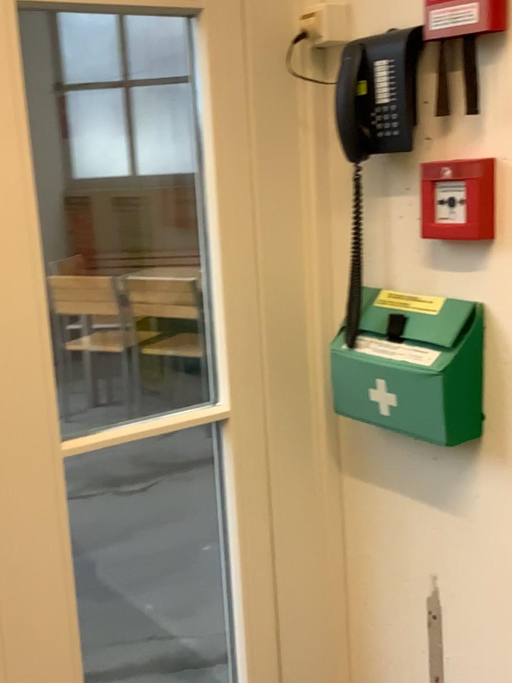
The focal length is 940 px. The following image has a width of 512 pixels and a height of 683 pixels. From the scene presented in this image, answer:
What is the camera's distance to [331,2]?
1792 mm

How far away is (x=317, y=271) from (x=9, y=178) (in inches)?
26.8

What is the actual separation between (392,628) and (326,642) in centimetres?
17

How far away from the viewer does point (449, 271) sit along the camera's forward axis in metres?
1.67

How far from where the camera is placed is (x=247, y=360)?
190cm

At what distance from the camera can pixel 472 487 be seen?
67.6 inches

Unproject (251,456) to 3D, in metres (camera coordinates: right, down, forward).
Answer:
(-0.01, 0.24, 1.95)

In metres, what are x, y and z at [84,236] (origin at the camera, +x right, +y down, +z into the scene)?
(-0.53, -0.32, 2.87)

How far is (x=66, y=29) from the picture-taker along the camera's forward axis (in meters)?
2.87

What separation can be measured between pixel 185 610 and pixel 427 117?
70.5 inches

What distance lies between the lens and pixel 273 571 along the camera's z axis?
2.03 m

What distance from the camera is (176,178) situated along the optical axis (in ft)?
7.53

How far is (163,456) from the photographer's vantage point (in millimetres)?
2526

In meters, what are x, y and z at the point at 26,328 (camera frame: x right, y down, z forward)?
(-0.40, -0.02, 1.63)

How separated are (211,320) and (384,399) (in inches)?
14.6

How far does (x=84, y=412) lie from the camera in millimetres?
2985

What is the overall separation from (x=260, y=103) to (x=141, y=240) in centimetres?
101
